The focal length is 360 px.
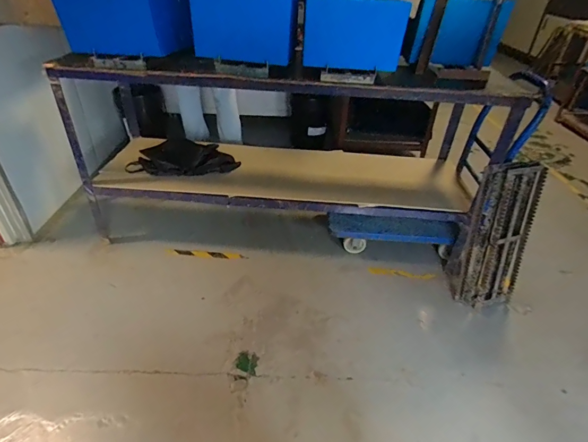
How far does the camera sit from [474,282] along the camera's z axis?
5.013ft

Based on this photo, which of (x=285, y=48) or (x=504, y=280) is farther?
(x=504, y=280)

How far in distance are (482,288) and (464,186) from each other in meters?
0.525

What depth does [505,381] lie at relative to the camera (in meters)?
1.296

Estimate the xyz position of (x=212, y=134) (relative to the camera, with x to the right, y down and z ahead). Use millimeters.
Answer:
(-562, -598, 2489)

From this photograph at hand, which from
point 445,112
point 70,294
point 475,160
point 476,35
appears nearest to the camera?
point 476,35

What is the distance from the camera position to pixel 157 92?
225.4 cm

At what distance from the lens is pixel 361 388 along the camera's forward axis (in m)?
1.183

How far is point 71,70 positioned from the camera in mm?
1251

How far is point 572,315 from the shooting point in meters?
1.617

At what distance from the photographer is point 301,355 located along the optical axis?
51.32 inches

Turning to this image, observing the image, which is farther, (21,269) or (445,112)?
(445,112)

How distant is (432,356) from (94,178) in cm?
158.4

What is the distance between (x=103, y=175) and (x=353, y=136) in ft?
5.294

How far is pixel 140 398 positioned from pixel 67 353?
35.6 centimetres

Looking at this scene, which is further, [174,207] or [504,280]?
[174,207]

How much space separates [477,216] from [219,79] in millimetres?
1136

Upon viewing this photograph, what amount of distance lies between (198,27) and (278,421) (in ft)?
4.013

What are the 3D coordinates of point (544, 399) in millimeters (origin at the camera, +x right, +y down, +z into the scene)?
(874, 623, 1259)

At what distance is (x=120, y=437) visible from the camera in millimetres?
1041

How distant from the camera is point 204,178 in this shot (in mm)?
1763

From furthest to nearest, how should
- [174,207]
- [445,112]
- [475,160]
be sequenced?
[445,112], [174,207], [475,160]

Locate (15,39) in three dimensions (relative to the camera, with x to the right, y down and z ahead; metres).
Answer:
(-1.237, -0.806, 1.601)
